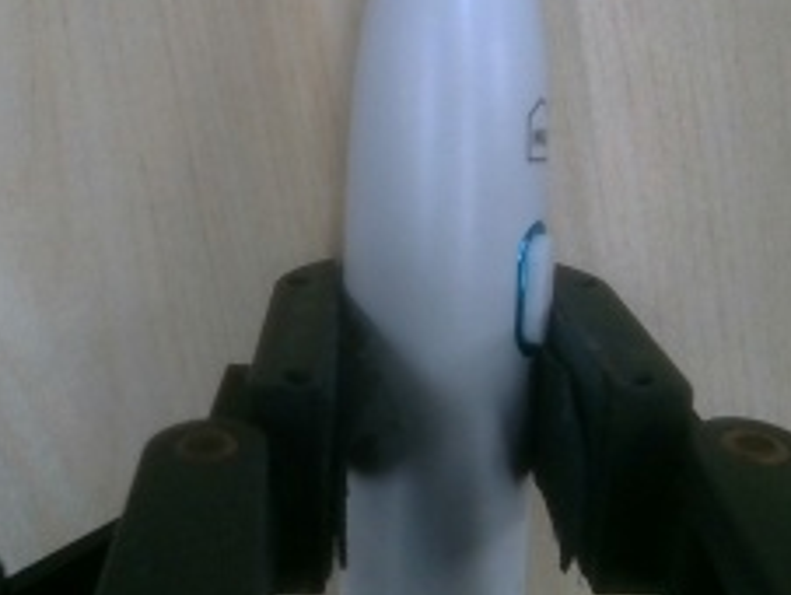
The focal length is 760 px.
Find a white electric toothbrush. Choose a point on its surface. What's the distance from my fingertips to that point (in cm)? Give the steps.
Where the fingertips would meet: pixel (422, 313), depth ≈ 11.2 cm
White electric toothbrush: pixel (449, 138), depth ≈ 8.0 cm
Forward = object depth - fingertip depth = 8.0 - 11.2 = -3.2 cm
Right of the fingertips ≈ 0.0 cm
Down from the fingertips ≈ -2.0 cm
Distance = √(forward² + right² + down²) = √((-3.2)² + 0.0² + (-2.0)²) = 3.8 cm
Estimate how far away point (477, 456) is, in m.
0.086
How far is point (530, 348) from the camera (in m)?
0.087
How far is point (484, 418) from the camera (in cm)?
8.5
